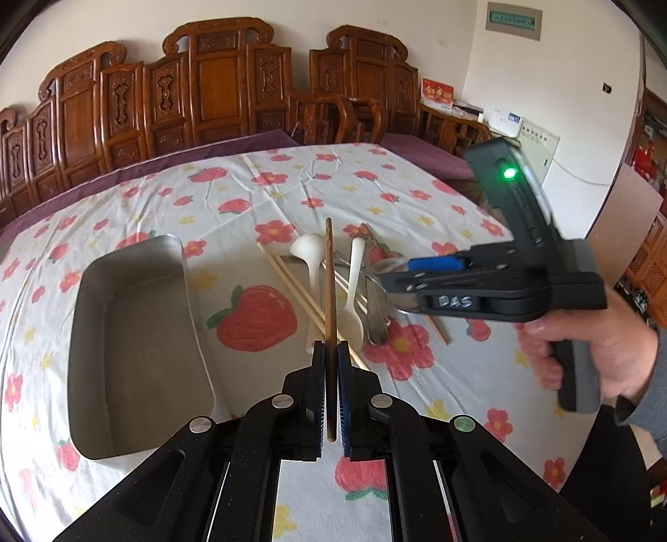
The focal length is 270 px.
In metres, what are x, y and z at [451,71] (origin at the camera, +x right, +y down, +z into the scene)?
(0.831, -1.424, 1.352)

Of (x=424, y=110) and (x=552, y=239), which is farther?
(x=424, y=110)

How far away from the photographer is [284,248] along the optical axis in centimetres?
31.8

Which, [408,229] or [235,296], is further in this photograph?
[408,229]

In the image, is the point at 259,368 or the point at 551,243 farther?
the point at 259,368

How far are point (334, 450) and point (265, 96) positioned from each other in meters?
1.313

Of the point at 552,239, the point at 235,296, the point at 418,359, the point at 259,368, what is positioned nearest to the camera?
the point at 552,239

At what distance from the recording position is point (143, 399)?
0.523 ft

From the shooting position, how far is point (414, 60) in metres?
1.220

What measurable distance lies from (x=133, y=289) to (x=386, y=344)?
0.280 m

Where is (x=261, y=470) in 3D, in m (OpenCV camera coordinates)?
(-0.017, 0.047, 0.048)

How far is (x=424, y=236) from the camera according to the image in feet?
1.229

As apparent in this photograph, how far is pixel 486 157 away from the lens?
0.118 metres

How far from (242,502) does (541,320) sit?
0.180 metres

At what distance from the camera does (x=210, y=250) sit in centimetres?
30.4

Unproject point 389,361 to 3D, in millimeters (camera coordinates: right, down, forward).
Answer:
(50, 79, 220)

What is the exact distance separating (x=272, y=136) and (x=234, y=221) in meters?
0.871

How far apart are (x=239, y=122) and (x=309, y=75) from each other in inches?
17.06

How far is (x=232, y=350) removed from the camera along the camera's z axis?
0.692 ft

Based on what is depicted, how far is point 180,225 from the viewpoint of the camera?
0.340 metres

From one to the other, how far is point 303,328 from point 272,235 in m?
0.148

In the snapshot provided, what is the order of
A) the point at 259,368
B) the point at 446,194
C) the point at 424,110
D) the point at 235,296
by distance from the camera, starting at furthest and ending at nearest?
the point at 424,110 > the point at 446,194 > the point at 235,296 > the point at 259,368

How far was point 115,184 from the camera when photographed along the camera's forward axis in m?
0.694
